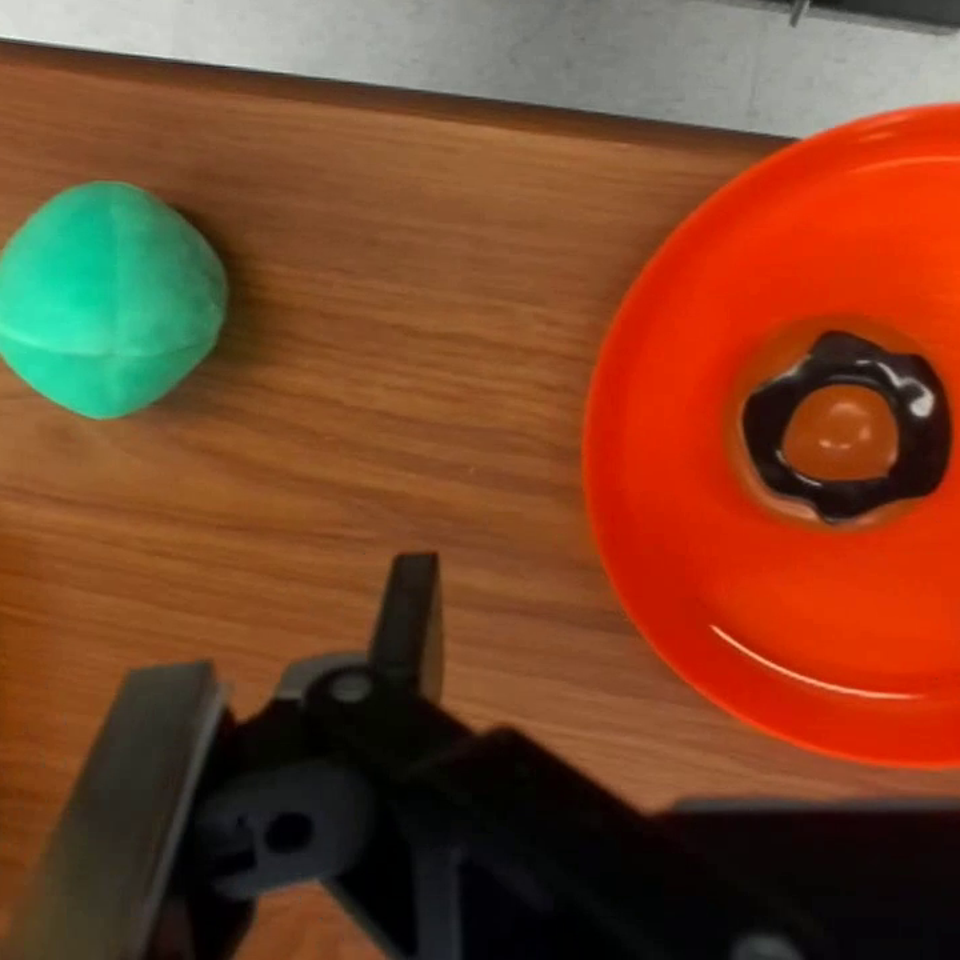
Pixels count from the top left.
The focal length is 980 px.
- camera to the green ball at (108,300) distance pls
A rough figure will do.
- 25 cm.
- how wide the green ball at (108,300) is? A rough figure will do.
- 6 cm.
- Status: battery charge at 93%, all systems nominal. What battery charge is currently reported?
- The battery charge is reported as 93%.
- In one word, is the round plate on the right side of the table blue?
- Orange
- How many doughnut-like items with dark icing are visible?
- Only one
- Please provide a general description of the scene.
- A wooden table holds a soft green ball on the left and a bright orange plate on the right, with a chocolate-iced toy doughnut resting on the plate. Black and grey parts of a gripper extend across the lower portion of the view. A pale floor is visible beyond the far edge of the table.
